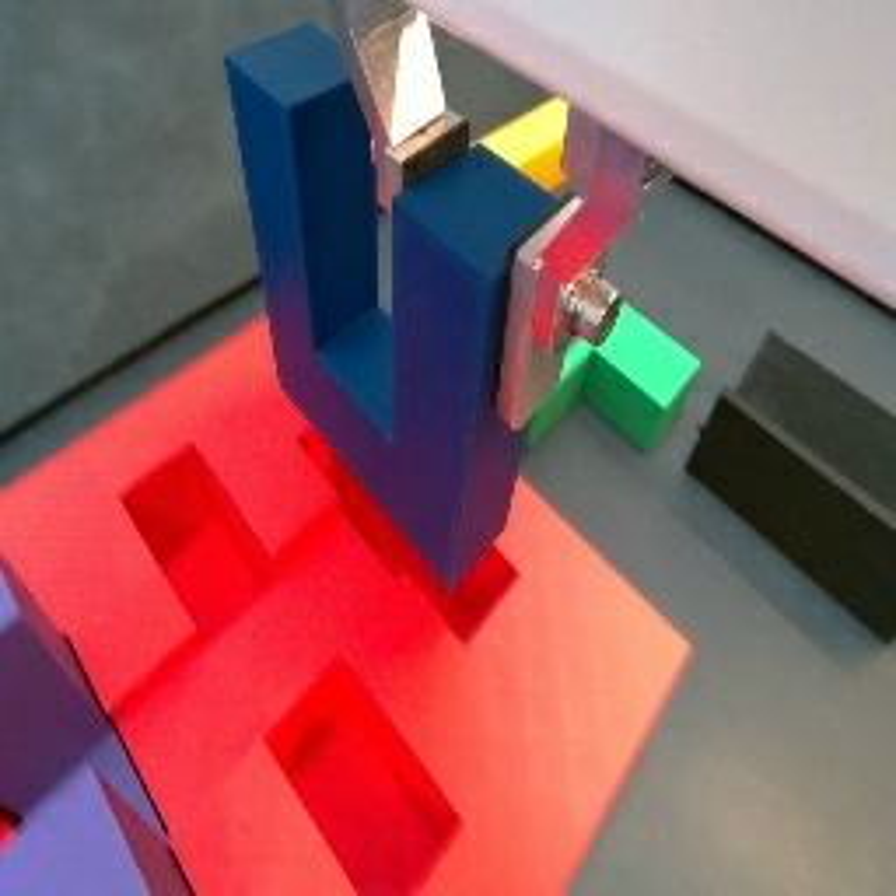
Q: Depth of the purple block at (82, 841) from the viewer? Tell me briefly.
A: Close to 11.7 cm.
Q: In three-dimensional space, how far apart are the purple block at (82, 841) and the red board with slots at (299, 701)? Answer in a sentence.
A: The distance is about 8.8 cm.
